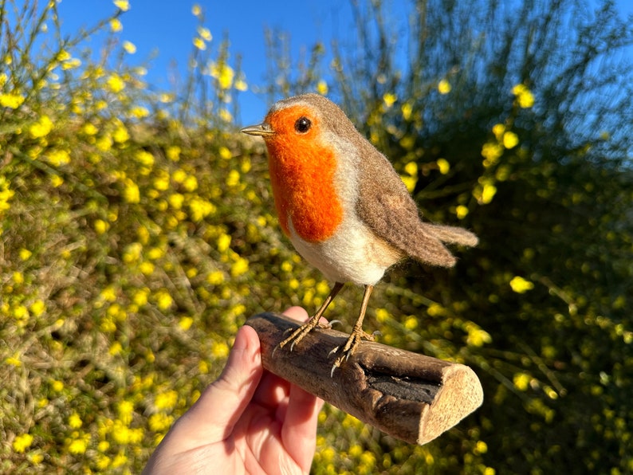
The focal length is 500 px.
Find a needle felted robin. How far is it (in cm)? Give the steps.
Position in the image: (344, 204)
Opposite edges: (281, 101), (372, 338)
Apparent size = √((372 − 281)² + (338 − 101)²) = 254 px
Actual size ≈ 12.5 cm
Distance from the camera = focal length × actual size / apparent size = 500 × 12.5 / 254 = 24.6 cm
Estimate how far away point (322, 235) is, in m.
0.243
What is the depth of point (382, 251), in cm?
25.7
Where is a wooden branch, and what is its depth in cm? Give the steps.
Position in the image: (374, 381)
Opposite edges: (246, 323), (471, 411)
Apparent size = √((471 − 246)² + (411 − 323)²) = 242 px
Actual size ≈ 11.0 cm
Distance from the camera = focal length × actual size / apparent size = 500 × 11.0 / 242 = 22.7 cm
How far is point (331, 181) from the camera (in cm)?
24.0
